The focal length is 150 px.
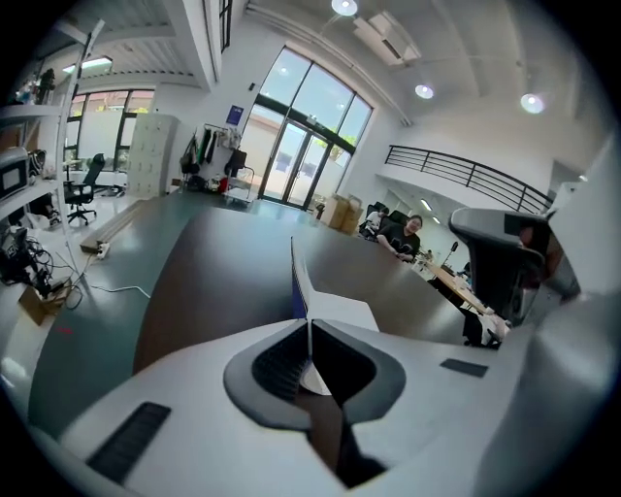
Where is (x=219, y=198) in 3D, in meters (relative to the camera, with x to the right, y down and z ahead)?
(-2.173, -1.197, 3.104)

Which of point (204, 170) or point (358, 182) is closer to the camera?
point (204, 170)

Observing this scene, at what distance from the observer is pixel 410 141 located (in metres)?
4.161

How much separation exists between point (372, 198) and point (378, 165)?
4.698ft

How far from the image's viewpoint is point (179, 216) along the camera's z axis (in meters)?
1.869

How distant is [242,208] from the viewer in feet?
10.161

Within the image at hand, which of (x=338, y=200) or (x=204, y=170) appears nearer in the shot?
(x=204, y=170)

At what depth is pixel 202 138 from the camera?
2338 millimetres

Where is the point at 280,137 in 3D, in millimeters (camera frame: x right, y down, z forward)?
(-836, -3194, 3582)

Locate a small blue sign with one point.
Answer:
[237,115]

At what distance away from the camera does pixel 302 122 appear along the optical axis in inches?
139.44

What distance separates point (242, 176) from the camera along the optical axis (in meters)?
3.530

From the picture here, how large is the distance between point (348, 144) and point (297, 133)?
1962 millimetres

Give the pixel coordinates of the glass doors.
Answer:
(291, 165)

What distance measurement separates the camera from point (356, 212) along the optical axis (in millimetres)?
4734

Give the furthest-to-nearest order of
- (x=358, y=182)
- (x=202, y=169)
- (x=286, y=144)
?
(x=358, y=182), (x=286, y=144), (x=202, y=169)

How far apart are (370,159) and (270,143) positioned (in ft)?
12.220

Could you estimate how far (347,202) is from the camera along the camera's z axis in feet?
15.217

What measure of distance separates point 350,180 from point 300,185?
194.4 centimetres
